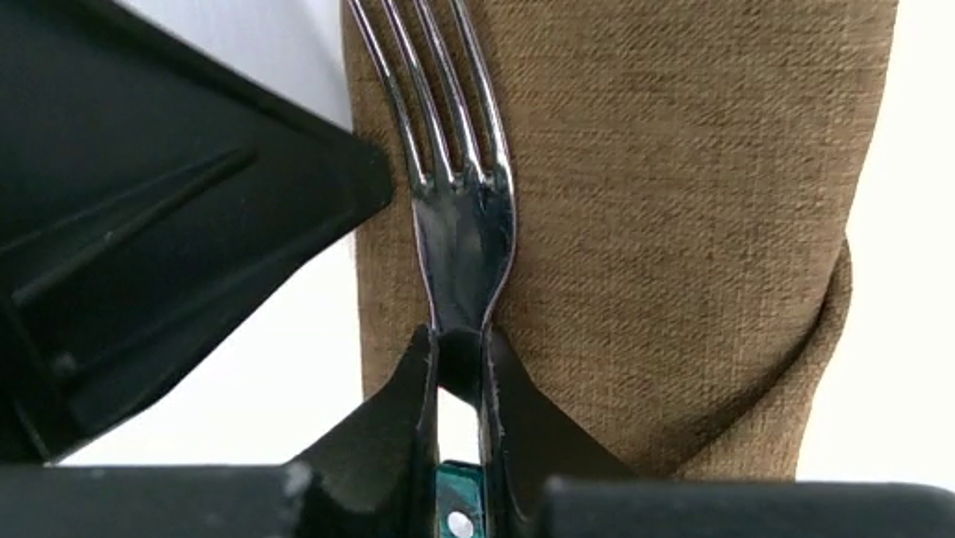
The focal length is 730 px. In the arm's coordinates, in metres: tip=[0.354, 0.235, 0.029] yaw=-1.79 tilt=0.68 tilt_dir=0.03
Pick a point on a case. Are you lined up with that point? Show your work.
Case: at (694, 95)
Spot straight below the gripper: (460, 348)
Error right in the picture ≈ 0.043 m
Error up in the picture ≈ 0.052 m
Picture right, in the arm's axes = (cos(yaw), sin(yaw)) = (cos(-1.79), sin(-1.79)) = (-0.217, -0.976)
Picture up, in the arm's axes = (-sin(yaw), cos(yaw)) = (0.976, -0.217)
Move = error right * picture right + error up * picture up = 0.043 * (-0.217, -0.976) + 0.052 * (0.976, -0.217) = (0.041, -0.053) m
Target = tip + move = (0.354, 0.235) + (0.041, -0.053) = (0.395, 0.182) m
Distance to move = sqrt(0.041^2 + (-0.053)^2) = 0.067 m
Lined up (within 0.02 m)? 0.067 >= 0.02, so no
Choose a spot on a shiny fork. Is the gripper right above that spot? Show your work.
Shiny fork: at (462, 216)
Spot straight below the gripper: (460, 348)
Error right in the picture ≈ 0.000 m
Error up in the picture ≈ 0.028 m
Picture right, in the arm's axes = (cos(yaw), sin(yaw)) = (cos(-1.79), sin(-1.79)) = (-0.217, -0.976)
Picture up, in the arm's axes = (-sin(yaw), cos(yaw)) = (0.976, -0.217)
Move = error right * picture right + error up * picture up = 0.000 * (-0.217, -0.976) + 0.028 * (0.976, -0.217) = (0.027, -0.006) m
Target = tip + move = (0.354, 0.235) + (0.027, -0.006) = (0.381, 0.229) m
Distance to move = sqrt(0.027^2 + (-0.006)^2) = 0.028 m
Lined up (within 0.02 m)? 0.028 >= 0.02, so no
